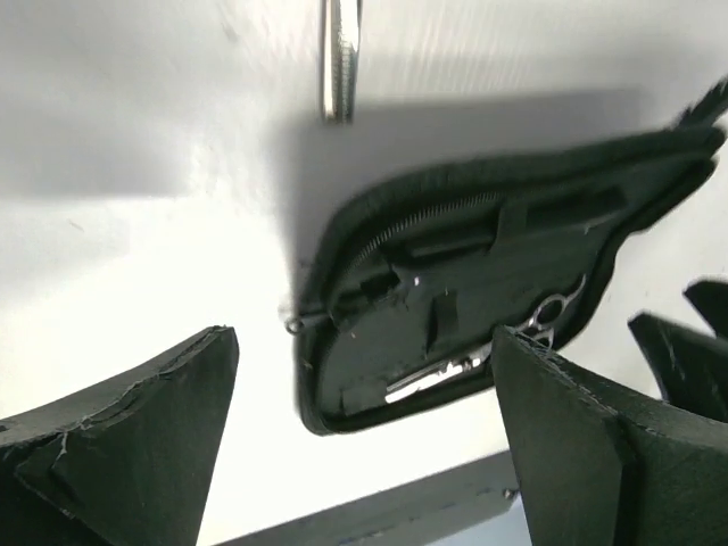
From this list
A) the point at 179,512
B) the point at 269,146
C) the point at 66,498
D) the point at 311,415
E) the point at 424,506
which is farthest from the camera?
the point at 424,506

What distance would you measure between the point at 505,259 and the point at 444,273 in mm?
42

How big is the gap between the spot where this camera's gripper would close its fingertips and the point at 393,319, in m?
0.112

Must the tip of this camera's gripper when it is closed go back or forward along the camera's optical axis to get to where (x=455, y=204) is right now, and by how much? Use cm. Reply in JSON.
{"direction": "forward", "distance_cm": 5.7}

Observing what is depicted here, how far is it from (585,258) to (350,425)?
0.179 meters

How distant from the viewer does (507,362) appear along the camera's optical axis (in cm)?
12.8

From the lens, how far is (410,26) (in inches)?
7.16

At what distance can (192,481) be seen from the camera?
0.362 ft

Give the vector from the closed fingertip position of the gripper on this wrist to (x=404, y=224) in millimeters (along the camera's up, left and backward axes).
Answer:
(40, -18, -53)

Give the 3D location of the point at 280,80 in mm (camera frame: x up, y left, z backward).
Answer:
(69, 30, -172)

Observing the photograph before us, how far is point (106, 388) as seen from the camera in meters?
0.091

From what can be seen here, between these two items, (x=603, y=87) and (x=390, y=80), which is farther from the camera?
(x=603, y=87)

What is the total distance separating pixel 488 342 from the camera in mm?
315

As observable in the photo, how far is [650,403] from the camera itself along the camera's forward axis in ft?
0.274

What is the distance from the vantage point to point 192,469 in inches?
4.33

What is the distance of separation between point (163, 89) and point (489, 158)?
147mm

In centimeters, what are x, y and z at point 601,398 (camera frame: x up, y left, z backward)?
(-2.2, -4.2, -8.4)

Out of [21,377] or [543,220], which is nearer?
[21,377]

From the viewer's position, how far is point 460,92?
0.208 metres

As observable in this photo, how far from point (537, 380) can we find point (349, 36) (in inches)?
5.36

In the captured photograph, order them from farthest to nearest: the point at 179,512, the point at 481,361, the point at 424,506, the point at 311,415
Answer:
1. the point at 424,506
2. the point at 481,361
3. the point at 311,415
4. the point at 179,512

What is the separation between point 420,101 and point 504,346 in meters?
0.116

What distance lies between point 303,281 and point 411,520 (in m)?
0.313

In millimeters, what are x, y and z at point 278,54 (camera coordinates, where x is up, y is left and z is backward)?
(76, 30, -167)

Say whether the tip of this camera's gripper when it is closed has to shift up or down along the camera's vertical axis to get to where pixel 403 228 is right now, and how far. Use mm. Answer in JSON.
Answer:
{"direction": "up", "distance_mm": 39}

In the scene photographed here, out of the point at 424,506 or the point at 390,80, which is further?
the point at 424,506

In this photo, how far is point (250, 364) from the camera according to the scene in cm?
24.0
